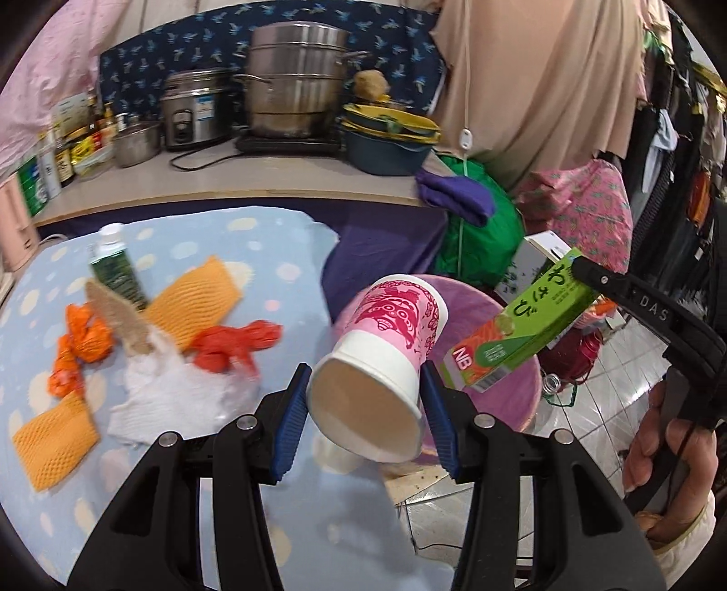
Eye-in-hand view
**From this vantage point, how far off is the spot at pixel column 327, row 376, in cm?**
about 10.0 cm

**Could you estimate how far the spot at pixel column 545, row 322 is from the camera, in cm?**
about 17.5 cm

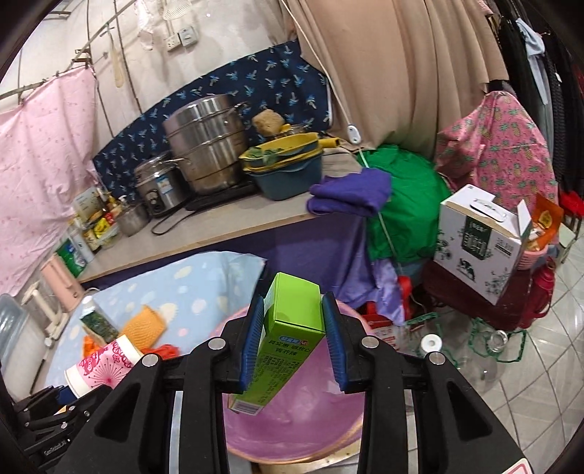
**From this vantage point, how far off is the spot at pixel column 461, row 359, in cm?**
about 61.1 cm

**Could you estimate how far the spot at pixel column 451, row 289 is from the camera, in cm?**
about 55.9 cm

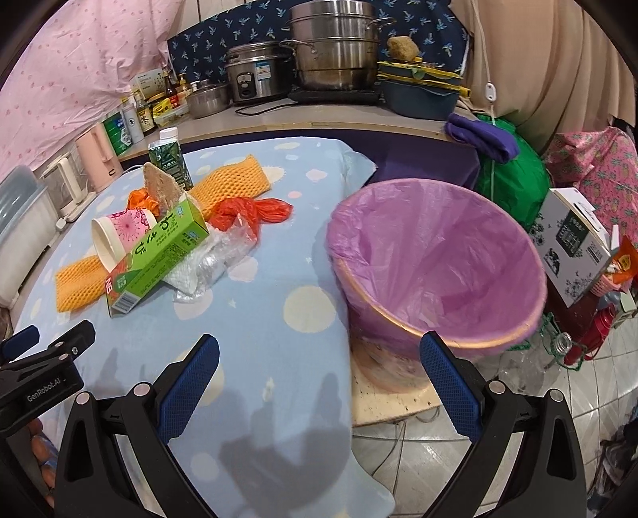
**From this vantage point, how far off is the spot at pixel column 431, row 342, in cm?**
about 9.7 cm

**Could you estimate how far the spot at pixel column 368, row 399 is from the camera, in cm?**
about 35.9 cm

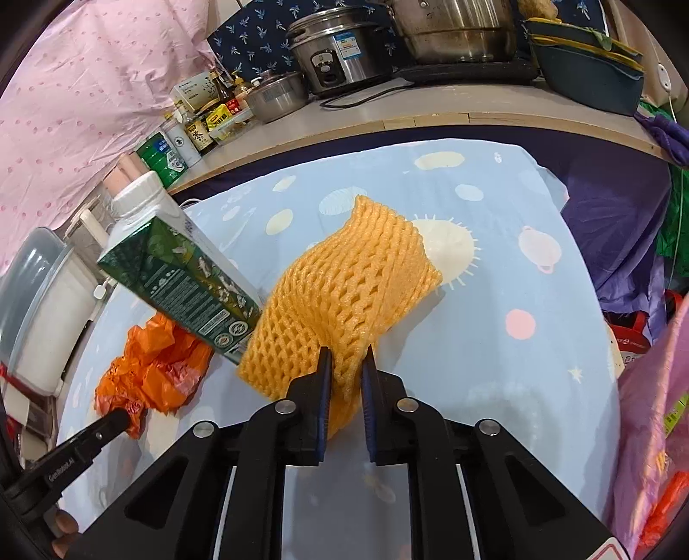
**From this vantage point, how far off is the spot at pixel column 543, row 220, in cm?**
about 16.1 cm

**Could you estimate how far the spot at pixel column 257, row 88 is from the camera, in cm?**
about 56.4 cm

